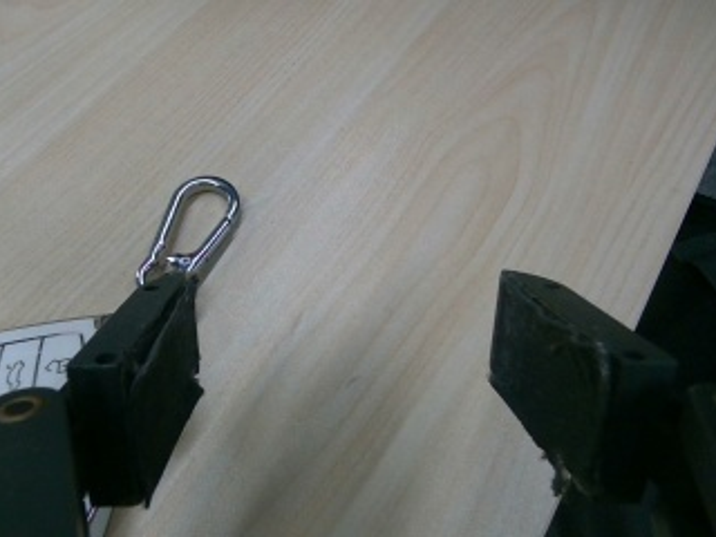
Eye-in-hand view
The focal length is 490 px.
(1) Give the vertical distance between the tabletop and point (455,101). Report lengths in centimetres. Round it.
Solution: roughly 0cm
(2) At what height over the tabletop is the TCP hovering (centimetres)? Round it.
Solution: roughly 3cm
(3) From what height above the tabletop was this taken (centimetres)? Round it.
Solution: roughly 13cm
